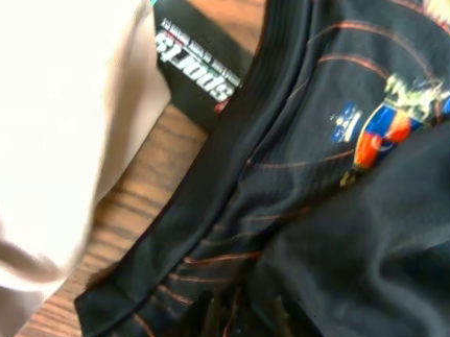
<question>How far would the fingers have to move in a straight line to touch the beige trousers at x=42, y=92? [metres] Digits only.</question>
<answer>0.076</answer>
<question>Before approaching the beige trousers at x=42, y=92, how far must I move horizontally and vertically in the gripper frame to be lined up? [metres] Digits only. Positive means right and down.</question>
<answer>-0.048, -0.058</answer>
